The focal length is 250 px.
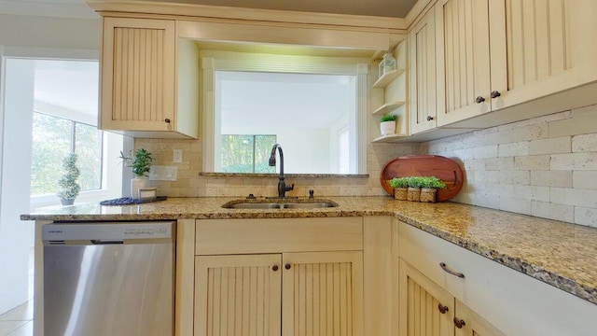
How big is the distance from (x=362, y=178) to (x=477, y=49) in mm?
1102

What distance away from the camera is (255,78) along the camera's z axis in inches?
83.3

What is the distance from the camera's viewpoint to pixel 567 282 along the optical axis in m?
0.51

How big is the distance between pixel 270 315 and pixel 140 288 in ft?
2.12

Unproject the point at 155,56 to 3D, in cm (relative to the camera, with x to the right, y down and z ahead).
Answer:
(-90, -70, 154)

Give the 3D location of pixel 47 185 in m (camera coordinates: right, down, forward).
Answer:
(-4.45, 0.31, 4.34)

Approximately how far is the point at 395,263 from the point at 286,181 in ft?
3.20

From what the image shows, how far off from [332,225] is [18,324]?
8.58 ft

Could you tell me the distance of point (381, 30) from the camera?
1.68 m

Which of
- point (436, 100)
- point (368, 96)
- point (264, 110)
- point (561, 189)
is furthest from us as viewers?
point (264, 110)

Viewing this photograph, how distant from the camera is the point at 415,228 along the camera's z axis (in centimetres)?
111

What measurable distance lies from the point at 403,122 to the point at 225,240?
54.1 inches

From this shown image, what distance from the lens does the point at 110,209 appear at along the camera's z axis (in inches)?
51.6

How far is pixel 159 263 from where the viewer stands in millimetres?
1195

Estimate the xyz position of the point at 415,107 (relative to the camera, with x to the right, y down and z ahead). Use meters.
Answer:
(0.76, -0.39, 1.59)

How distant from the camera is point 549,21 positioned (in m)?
0.81

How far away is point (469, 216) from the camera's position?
1.17m

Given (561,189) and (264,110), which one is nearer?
(561,189)

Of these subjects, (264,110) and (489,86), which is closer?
(489,86)

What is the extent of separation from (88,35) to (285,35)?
160cm

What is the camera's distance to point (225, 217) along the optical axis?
1237mm

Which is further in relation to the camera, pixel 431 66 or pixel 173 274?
pixel 431 66

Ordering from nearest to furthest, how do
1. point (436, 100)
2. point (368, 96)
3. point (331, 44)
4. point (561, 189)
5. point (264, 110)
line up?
point (561, 189) < point (436, 100) < point (331, 44) < point (368, 96) < point (264, 110)
